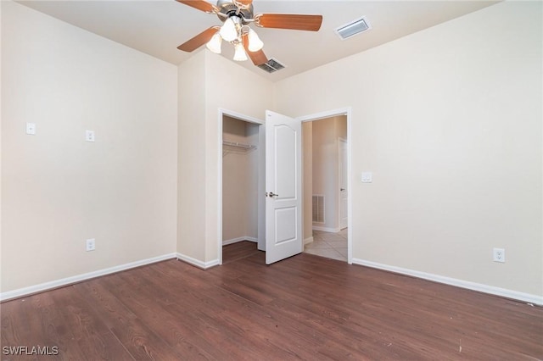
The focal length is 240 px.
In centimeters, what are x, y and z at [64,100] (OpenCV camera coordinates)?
(-224, -86, 259)

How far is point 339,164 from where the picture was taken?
564 cm

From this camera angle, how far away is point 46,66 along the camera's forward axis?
2484mm

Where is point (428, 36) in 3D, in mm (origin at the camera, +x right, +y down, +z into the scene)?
(1784, -1648, 2738)

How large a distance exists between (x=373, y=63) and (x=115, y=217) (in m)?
3.81

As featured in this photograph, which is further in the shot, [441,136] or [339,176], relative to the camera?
[339,176]

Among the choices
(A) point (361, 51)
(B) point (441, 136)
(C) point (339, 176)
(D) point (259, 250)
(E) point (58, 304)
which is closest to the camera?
(E) point (58, 304)

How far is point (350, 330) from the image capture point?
5.90ft

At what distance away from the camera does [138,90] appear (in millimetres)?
3189

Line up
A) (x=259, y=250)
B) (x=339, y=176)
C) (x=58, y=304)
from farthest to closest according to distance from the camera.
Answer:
(x=339, y=176), (x=259, y=250), (x=58, y=304)

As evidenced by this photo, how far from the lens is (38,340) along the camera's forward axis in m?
1.67

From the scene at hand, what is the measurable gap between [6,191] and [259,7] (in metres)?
2.98

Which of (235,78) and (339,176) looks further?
(339,176)

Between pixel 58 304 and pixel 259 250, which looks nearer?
pixel 58 304

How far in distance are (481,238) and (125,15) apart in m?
4.33

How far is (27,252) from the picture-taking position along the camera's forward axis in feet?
7.78

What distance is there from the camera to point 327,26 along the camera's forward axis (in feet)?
8.77

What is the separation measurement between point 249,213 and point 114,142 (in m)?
2.55

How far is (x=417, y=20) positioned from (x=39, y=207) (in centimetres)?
442

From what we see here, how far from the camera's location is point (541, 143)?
218 centimetres

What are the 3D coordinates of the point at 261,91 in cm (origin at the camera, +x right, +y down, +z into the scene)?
(-16, -149, 403)

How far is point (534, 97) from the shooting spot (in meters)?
2.22

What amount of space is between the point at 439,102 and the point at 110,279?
421 centimetres
